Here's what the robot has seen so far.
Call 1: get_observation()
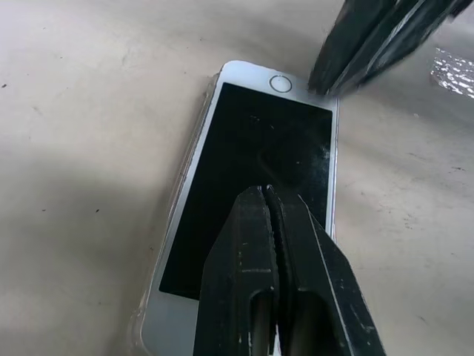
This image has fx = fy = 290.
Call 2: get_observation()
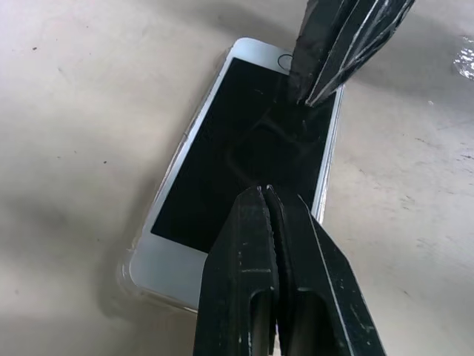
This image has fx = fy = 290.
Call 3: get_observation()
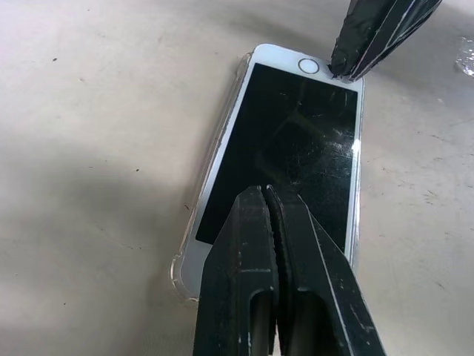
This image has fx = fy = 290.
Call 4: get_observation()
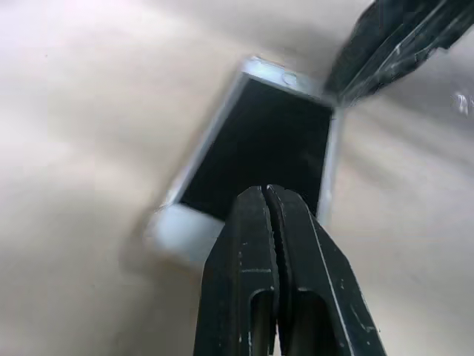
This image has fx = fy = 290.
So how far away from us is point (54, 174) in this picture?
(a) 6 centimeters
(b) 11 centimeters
b
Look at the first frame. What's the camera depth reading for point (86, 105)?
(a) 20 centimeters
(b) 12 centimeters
b
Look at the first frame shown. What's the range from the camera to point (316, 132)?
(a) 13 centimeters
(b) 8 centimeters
a
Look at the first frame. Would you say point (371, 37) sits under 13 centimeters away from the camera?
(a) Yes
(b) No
a
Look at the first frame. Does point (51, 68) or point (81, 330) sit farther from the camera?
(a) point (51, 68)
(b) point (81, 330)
a
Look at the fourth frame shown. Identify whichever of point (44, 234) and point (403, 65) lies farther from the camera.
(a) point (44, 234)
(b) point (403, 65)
b
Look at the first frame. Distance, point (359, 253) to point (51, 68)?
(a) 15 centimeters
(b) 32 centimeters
a
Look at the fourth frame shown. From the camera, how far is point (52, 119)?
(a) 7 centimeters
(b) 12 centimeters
b
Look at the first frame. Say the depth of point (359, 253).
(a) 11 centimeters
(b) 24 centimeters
a
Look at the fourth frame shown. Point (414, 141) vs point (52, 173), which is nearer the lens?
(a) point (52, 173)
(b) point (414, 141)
a
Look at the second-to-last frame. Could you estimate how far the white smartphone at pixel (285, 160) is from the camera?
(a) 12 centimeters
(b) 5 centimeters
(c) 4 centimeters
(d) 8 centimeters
a
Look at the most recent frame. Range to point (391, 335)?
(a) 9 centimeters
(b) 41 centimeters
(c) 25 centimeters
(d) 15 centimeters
a
